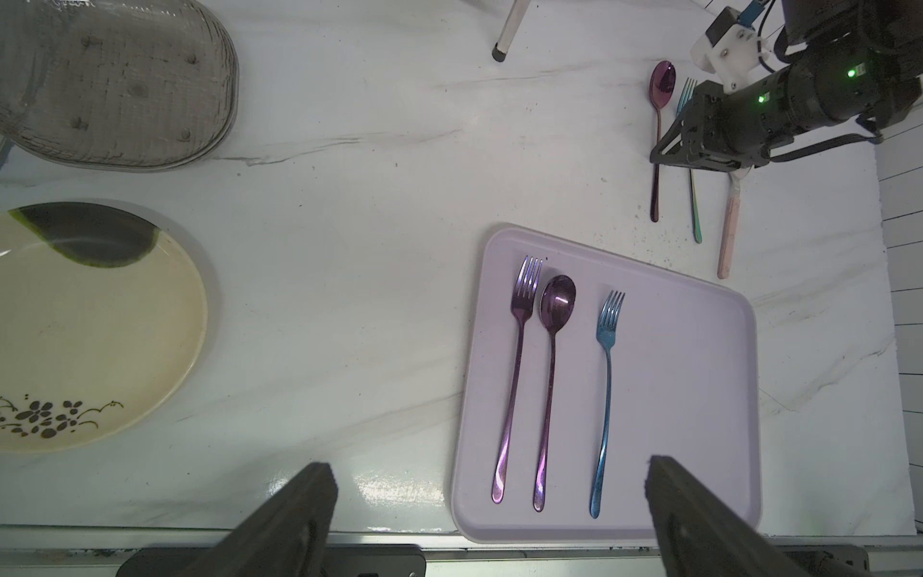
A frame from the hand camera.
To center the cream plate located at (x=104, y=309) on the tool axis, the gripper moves 254 millimetres left and 25 millimetres down.
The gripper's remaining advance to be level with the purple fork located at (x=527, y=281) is 236 millimetres.
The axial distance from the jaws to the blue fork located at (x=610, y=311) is 250 millimetres.
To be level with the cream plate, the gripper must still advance 131 millimetres.
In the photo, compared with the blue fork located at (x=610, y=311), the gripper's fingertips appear lower.
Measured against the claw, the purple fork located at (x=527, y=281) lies right.
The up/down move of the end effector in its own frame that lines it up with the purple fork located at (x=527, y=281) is 56 millimetres down.
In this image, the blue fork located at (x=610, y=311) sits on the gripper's right.
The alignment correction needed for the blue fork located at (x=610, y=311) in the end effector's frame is 157 millimetres right and 97 millimetres down.
